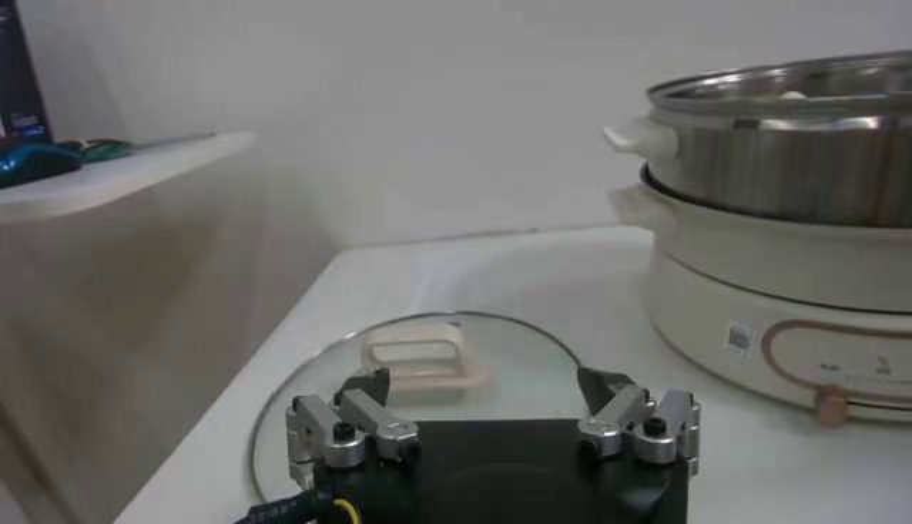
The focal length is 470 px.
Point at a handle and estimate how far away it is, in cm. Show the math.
Pixel: (641, 137)
Endpoints: (609, 139), (677, 139)
Apparent size = 677 - 609 = 68 px
Physical size: about 5.1 cm
Distance from the camera = focal length * physical size / apparent size = 470 * 5.1 / 68 = 35.2 cm
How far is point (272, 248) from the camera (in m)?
0.801
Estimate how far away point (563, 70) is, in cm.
64.7
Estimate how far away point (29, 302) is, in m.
0.886
